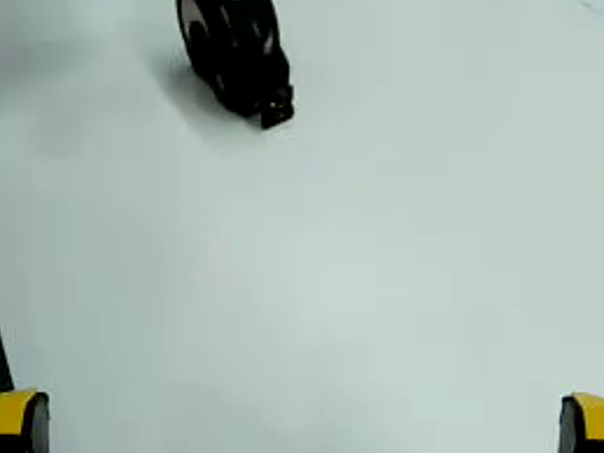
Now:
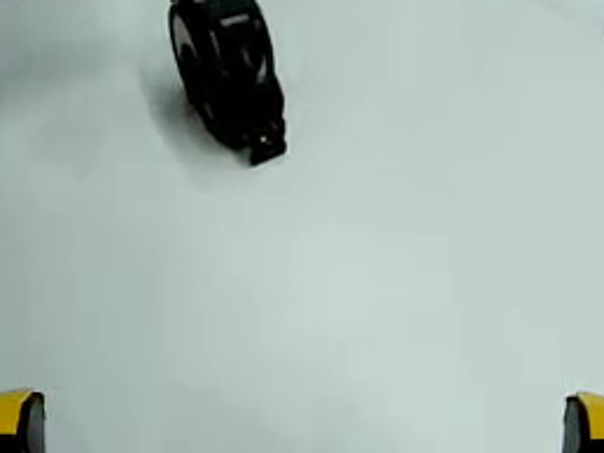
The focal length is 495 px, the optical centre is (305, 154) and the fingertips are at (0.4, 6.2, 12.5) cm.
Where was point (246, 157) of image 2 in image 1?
[257, 122]
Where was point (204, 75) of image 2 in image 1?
[214, 49]
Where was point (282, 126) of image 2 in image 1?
[290, 92]
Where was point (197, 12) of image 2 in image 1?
out of view
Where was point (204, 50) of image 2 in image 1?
[214, 24]
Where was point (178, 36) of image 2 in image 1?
[186, 14]
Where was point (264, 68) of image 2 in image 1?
[271, 40]
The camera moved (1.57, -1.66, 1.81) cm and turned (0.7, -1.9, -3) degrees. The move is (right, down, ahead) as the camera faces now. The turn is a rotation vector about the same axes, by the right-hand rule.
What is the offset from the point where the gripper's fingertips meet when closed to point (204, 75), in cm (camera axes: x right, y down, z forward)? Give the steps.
In image 1: (214, 49)
Lens distortion: small
Without the rotation = (214, 49) rotated by (-0.7, 1.9, 3) degrees = (236, 52)
Shift in x = 236 - 204 = 32 px
Pixels from centre = 236 - 305 = -69 px
Depth = (focal length * move right - pixels from centre * move ahead) / shift = (495 * 1.57 - (-69) * 1.81) / 32 = (777.15 - (-124.89)) / 32 = 902.04 / 32 = 28.2 cm
Right of the camera ~ -5.9 cm
Down from the camera ~ -4.6 cm
From the fingertips = (right, down, depth) - fingertips = (-5.9, -4.6, 28.2) - (0.4, 6.2, 12.5) = (-6.3, -10.8, 15.7) cm
Between the fingers? no
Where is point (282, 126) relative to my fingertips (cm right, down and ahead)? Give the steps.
In image 1: (290, 92)
Lens distortion: small
Without the rotation = (290, 92) rotated by (-0.7, 1.9, 3) degrees = (310, 98)
Shift in x = 310 - 282 = 28 px
Pixels from centre = 310 - 305 = 5 px
Depth = (focal length * move right - pixels from centre * move ahead) / shift = (495 * 1.57 - 5 * 1.81) / 28 = (777.15 - 9.05) / 28 = 768.1 / 28 = 27.4 cm
Right of the camera = (x - centre x) * depth / focal length = (282 - 305) * 27.4 / 495 = -1.3 cm
Down from the camera = (y - centre y) * depth / focal length = (126 - 154) * 27.4 / 495 = -1.5 cm
From the fingertips = (right, down, depth) - fingertips = (-1.3, -1.5, 27.4) - (0.4, 6.2, 12.5) = (-1.7, -7.7, 14.9) cm
Between the fingers? no
